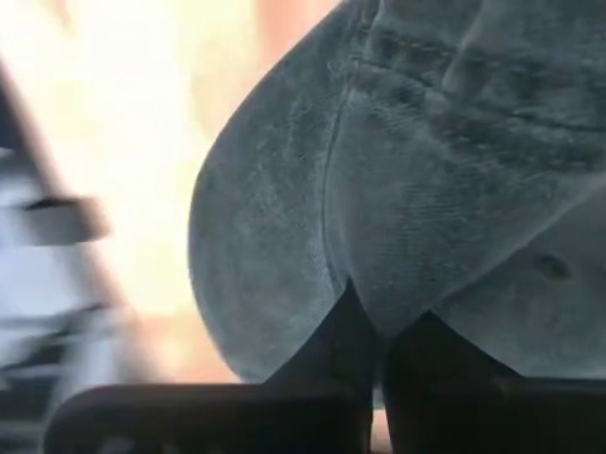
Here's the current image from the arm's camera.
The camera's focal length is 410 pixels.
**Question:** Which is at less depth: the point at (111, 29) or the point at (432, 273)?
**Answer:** point at (432, 273)

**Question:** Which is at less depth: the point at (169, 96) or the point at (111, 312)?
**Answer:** point at (169, 96)

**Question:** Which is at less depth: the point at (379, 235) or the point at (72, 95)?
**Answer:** point at (379, 235)

